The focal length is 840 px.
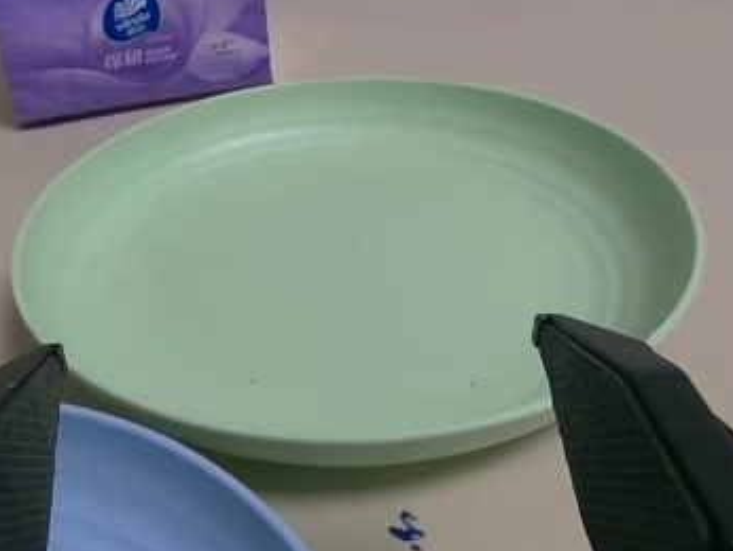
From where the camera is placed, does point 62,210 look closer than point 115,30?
Yes

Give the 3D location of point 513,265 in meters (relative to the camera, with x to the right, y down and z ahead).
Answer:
(0.044, -0.003, 0.264)

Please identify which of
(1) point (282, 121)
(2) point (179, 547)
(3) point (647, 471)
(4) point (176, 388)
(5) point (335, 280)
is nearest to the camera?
(3) point (647, 471)

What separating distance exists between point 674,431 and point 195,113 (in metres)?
0.255

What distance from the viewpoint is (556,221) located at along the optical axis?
11.04 inches

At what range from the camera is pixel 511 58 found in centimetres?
41.6

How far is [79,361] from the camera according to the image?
210 mm

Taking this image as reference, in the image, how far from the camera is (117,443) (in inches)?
7.08

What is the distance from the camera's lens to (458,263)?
0.266 meters

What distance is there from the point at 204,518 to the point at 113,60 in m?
0.256

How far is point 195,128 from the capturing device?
31.5 cm

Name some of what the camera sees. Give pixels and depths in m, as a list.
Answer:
- green plate [356,257]: 0.269 m

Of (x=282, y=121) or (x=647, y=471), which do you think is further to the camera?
(x=282, y=121)

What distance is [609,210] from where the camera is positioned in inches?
10.90

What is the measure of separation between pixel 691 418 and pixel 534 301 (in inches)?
6.06

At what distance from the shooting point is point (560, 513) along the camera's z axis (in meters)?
0.193

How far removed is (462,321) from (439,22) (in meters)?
0.260

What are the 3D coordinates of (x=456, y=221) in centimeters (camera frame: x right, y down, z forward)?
(2.9, -1.8, 28.4)
